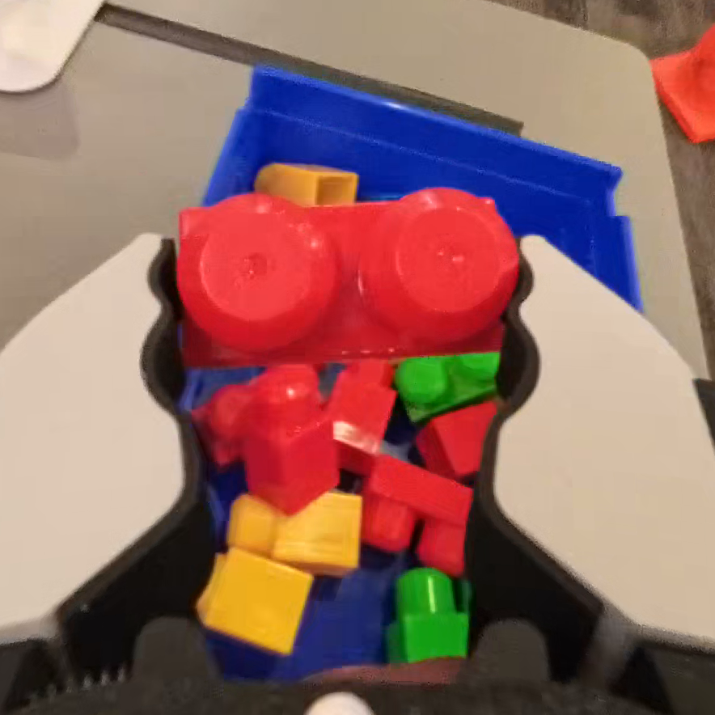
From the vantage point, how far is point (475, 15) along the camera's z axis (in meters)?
0.567

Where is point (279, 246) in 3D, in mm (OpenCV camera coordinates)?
(-13, -19, 106)

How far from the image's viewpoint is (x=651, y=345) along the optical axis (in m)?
0.097

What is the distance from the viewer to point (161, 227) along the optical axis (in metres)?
0.390

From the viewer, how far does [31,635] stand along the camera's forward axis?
0.205ft

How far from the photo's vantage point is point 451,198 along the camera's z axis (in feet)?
0.366

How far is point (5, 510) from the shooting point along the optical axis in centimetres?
7.2

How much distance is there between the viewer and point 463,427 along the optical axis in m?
0.343

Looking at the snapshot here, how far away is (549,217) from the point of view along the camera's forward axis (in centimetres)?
39.1

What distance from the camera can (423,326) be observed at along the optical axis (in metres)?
0.112
